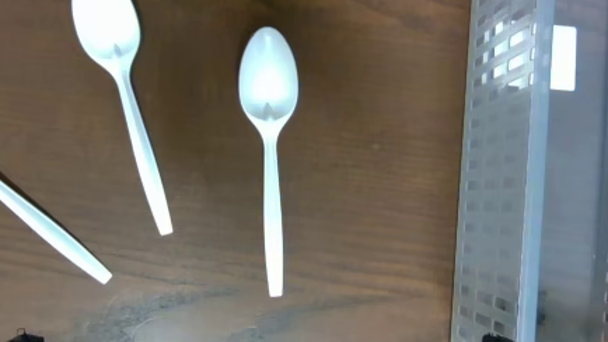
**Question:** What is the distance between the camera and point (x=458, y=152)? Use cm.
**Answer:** 32.6 centimeters

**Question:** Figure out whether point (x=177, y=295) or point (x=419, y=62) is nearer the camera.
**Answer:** Point (x=177, y=295)

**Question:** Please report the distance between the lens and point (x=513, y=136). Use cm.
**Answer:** 27.0 centimeters

